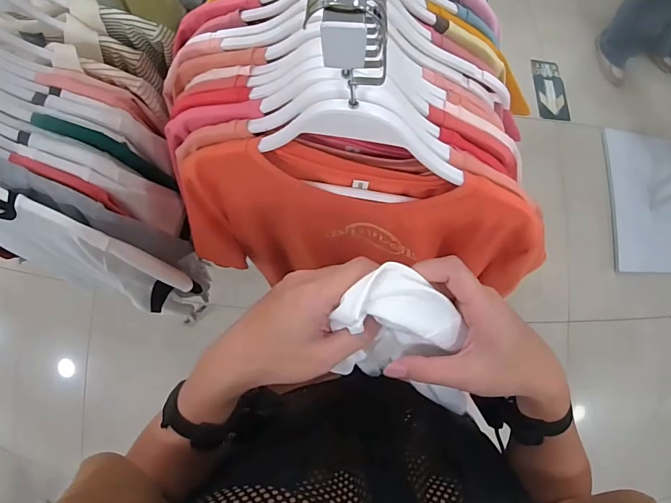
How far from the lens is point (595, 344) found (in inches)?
55.35

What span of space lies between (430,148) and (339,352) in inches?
7.25

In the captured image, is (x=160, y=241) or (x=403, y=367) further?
(x=160, y=241)

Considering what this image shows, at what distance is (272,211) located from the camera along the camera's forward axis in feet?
1.73

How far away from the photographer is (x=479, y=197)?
1.296ft

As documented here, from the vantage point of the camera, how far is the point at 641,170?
145.8 centimetres

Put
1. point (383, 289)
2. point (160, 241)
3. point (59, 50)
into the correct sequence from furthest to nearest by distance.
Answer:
1. point (160, 241)
2. point (59, 50)
3. point (383, 289)

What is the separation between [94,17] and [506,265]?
0.61m

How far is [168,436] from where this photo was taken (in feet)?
1.11

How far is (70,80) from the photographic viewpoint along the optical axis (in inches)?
17.62

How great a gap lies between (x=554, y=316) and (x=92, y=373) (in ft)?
5.33

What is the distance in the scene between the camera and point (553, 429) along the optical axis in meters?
0.35

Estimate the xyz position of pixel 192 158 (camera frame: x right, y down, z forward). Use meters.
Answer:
(-0.151, -0.096, 0.448)

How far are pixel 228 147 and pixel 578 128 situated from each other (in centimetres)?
159.4

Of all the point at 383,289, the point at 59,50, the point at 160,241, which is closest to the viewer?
the point at 383,289

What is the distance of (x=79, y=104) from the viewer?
45.1 cm

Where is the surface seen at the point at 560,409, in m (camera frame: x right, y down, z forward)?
(0.194, 0.142, 0.335)

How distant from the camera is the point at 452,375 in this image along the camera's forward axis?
313 mm

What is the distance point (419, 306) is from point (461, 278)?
0.117 ft

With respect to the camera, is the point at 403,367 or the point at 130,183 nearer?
the point at 403,367

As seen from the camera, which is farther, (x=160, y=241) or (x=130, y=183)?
(x=160, y=241)

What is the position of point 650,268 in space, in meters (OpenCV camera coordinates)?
(1.217, 0.104, 1.413)

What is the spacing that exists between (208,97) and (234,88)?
3.4cm
